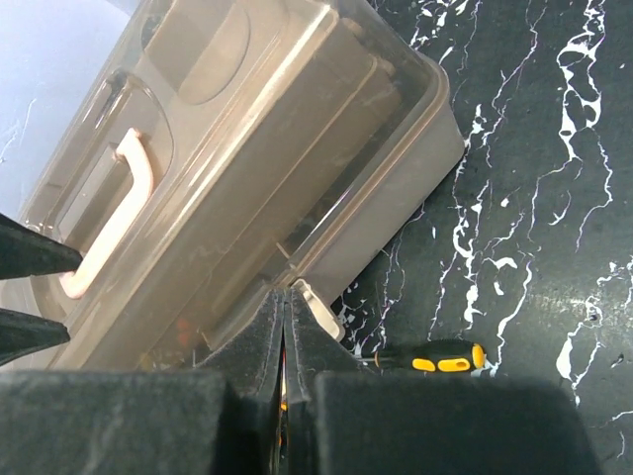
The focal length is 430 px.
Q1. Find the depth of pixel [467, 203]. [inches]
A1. About 14.3 inches.

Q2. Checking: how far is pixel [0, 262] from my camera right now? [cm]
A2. Close to 27.0 centimeters.

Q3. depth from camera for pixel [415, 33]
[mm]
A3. Depth: 427 millimeters.

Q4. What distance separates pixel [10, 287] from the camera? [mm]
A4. Roughly 324 millimeters.

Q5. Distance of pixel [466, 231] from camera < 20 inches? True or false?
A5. True.

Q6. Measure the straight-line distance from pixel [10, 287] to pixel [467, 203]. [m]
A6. That's roughly 0.377 meters.

